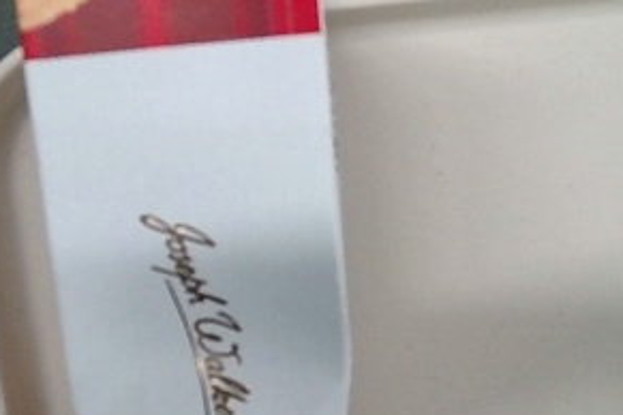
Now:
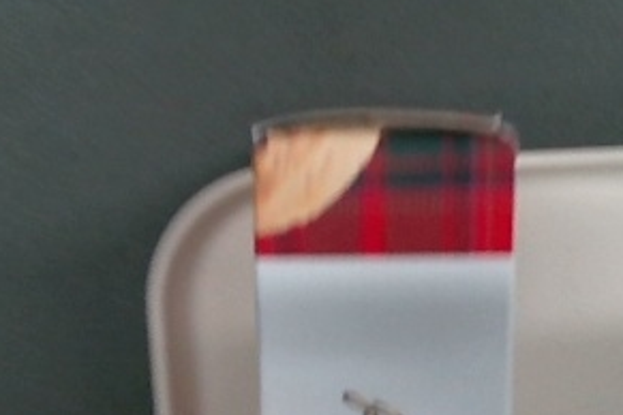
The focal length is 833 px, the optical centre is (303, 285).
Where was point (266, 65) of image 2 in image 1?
out of view
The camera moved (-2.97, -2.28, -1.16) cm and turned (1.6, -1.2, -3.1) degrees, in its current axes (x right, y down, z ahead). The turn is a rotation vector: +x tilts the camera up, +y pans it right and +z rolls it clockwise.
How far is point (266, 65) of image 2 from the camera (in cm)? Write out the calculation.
In image 1: out of view, so can't triangulate
Depth ≈ 20.6 cm
